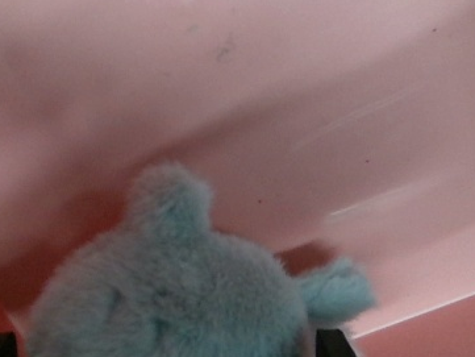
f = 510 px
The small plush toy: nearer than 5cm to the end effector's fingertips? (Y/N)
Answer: Y.
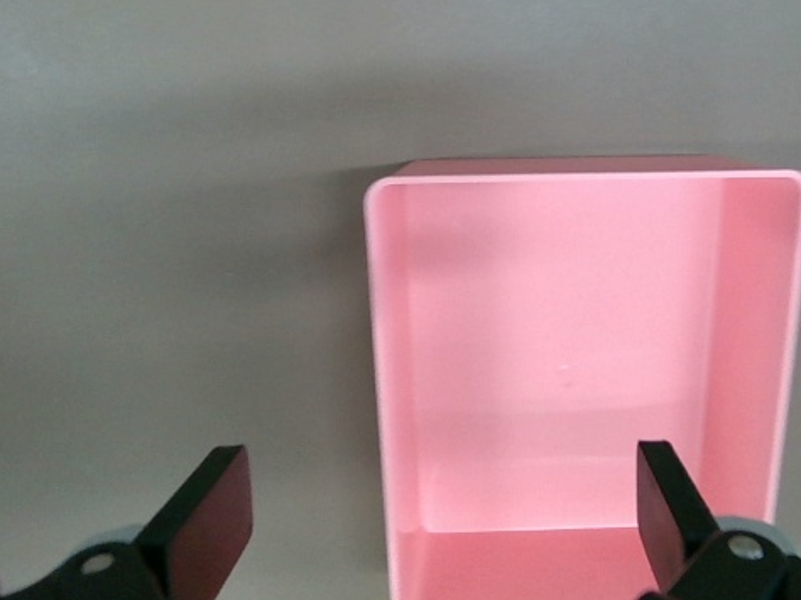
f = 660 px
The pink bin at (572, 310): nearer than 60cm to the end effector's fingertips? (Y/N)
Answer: Y.
